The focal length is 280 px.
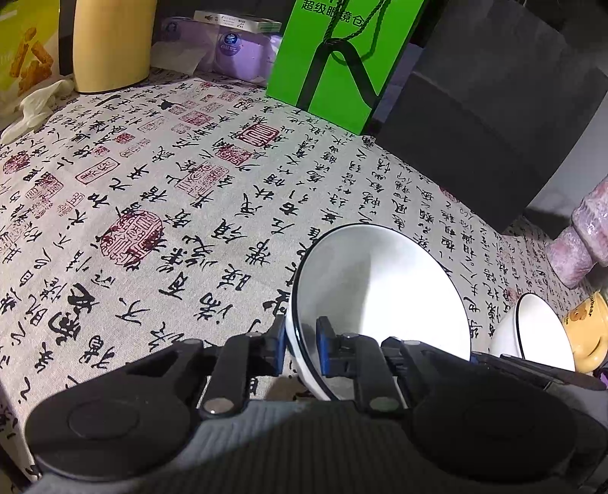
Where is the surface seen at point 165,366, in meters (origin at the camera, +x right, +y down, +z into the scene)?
(-0.043, 0.036, 0.076)

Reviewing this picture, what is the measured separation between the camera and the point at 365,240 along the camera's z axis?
0.581 ft

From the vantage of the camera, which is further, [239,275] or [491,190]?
[491,190]

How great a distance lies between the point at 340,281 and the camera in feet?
0.591

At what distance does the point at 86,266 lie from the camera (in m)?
0.158

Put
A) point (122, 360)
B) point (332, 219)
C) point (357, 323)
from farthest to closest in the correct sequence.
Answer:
point (332, 219), point (357, 323), point (122, 360)

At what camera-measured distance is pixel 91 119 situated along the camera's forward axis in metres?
0.255

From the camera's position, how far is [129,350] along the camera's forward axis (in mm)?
139

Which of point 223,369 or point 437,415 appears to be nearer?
point 437,415

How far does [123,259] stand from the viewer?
0.173m

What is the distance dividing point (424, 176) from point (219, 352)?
394 millimetres

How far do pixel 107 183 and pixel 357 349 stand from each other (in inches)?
9.67

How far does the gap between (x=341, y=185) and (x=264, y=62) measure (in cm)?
28.6

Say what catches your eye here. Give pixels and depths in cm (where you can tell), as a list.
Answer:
- yellow mug [585, 334]
- calligraphy-print tablecloth [152, 213]: 20.4 cm

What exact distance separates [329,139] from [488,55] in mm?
266

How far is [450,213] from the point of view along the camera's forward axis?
35.4 cm

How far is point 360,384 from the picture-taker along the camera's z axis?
0.226ft

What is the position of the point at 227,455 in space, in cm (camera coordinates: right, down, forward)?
(-1.4, 3.8, 4.2)
